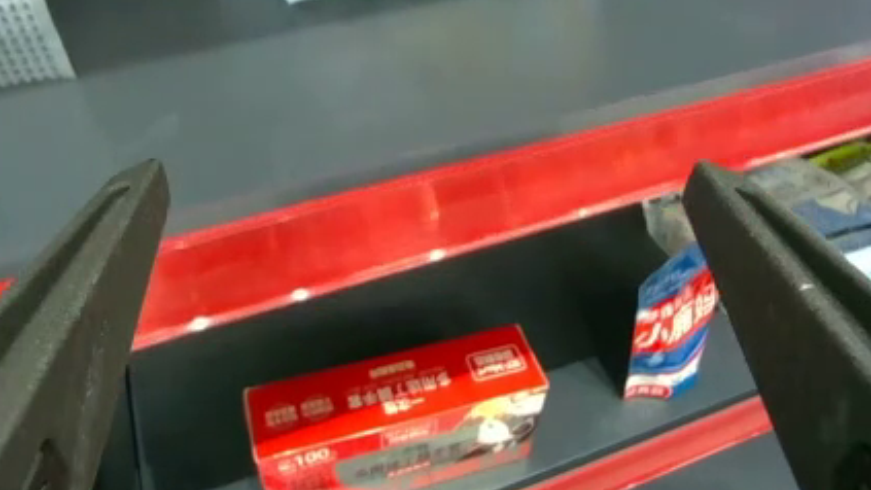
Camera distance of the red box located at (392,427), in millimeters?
517 millimeters
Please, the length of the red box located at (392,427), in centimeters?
23.9 centimeters
